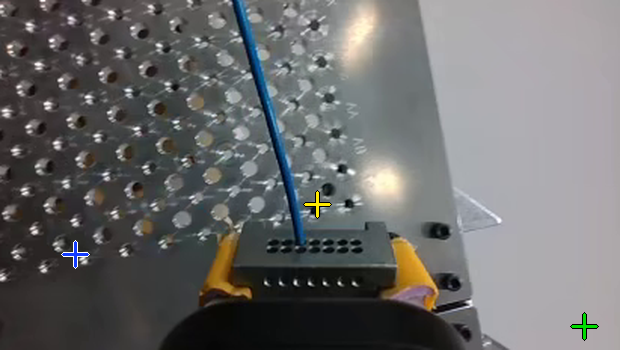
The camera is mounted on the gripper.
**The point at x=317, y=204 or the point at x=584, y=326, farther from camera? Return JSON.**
{"estimate": "point at x=584, y=326"}

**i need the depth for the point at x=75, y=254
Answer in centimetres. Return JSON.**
{"estimate_cm": 23.1}

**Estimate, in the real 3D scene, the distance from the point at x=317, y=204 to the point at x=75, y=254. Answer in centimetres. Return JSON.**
{"estimate_cm": 12.8}

